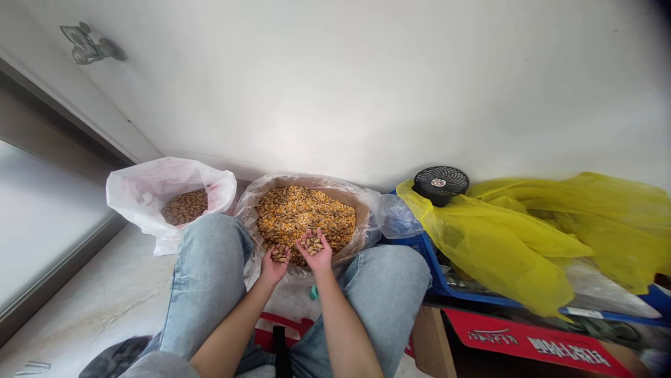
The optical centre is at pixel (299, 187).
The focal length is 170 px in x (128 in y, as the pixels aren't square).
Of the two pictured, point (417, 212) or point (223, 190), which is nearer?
point (417, 212)

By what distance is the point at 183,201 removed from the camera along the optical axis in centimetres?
79.5

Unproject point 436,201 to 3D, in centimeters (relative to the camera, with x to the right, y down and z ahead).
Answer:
(48.2, 6.4, 58.1)

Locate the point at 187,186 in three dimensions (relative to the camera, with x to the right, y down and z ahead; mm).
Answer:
(-522, -5, 772)

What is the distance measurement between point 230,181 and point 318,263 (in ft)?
1.573

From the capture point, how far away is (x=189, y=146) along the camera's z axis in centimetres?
68.0

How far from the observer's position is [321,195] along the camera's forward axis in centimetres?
78.6

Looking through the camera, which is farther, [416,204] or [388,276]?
[416,204]

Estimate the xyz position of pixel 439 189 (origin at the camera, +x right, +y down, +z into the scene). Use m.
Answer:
(0.482, 0.011, 0.567)

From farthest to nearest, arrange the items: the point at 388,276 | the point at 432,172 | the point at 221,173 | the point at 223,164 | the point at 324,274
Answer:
the point at 223,164, the point at 221,173, the point at 432,172, the point at 324,274, the point at 388,276

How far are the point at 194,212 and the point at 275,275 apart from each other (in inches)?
22.76

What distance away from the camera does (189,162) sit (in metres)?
0.621

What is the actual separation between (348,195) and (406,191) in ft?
0.687

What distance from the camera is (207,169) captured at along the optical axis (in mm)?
648

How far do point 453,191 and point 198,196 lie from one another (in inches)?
41.42

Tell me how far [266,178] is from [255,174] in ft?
0.597

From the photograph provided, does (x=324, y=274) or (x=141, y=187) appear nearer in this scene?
(x=324, y=274)

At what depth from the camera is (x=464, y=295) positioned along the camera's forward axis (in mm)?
391

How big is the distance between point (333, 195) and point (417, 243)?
0.390 meters

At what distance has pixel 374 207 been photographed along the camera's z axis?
60.4 cm

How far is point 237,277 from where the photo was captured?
1.139 feet

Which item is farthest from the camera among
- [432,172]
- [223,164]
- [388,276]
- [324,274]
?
[223,164]

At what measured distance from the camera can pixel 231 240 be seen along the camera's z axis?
1.148ft
